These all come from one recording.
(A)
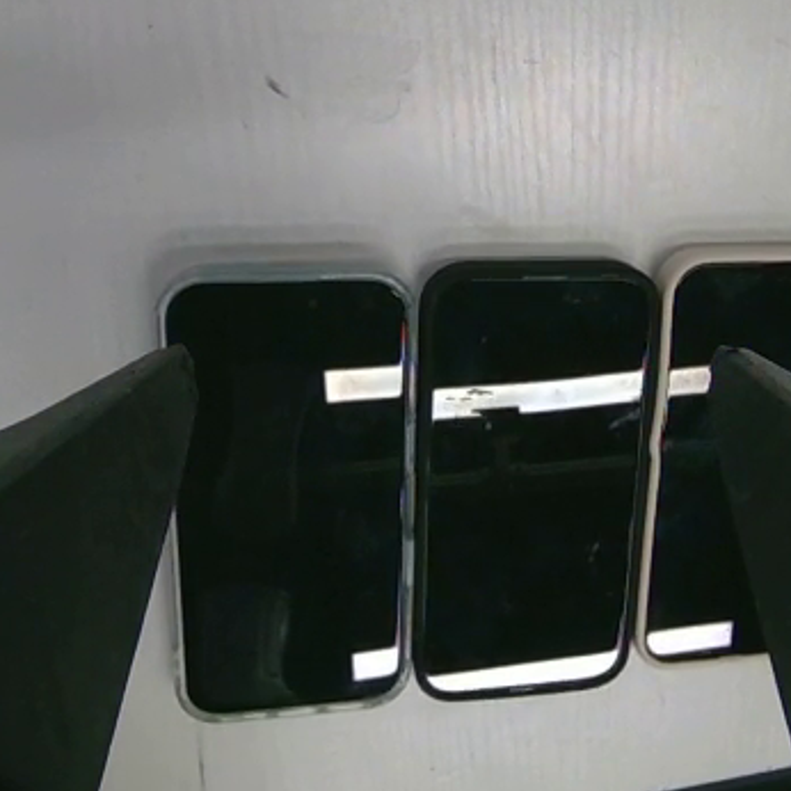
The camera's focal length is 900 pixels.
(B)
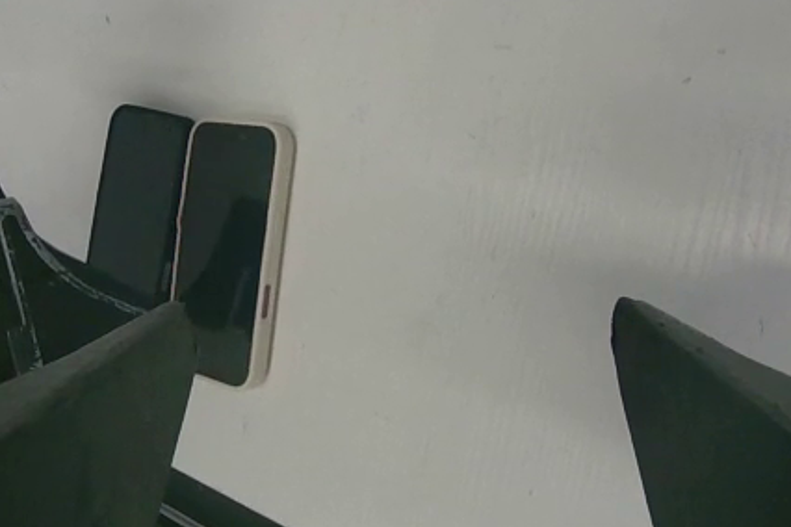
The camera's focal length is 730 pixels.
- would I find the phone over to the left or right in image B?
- left
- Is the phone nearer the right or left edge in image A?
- right
